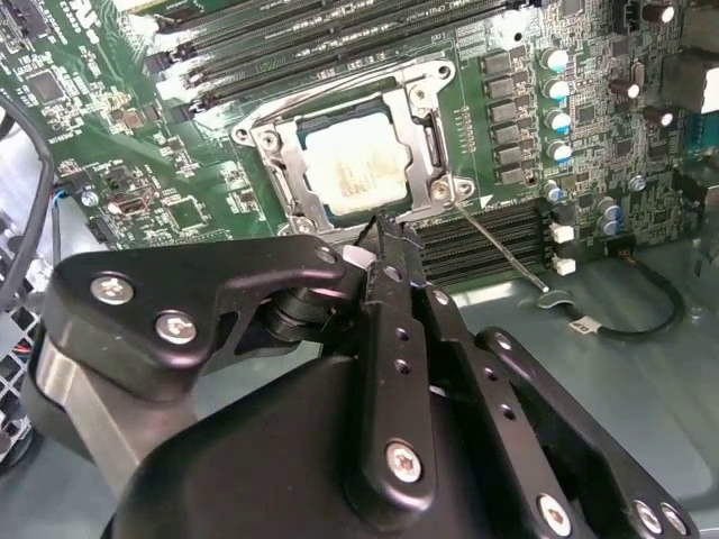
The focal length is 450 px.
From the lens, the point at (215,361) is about 9.0 cm away.
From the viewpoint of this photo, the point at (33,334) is 25.2 cm away.
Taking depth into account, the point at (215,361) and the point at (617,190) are 21.2 cm apart.
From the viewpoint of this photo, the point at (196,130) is 20.4 cm away.
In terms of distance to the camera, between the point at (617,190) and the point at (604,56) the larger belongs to the point at (617,190).
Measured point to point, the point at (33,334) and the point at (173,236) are 10.5 cm apart.
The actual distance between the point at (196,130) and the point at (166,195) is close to 3.9 cm.
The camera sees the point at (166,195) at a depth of 22.2 cm.
